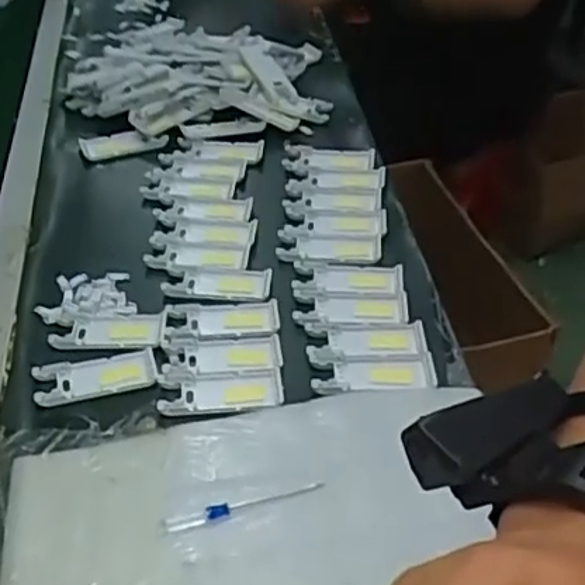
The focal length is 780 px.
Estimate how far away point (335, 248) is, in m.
0.80
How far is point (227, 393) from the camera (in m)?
0.67
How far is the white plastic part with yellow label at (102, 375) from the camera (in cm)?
68.5
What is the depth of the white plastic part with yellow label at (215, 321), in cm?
73.1
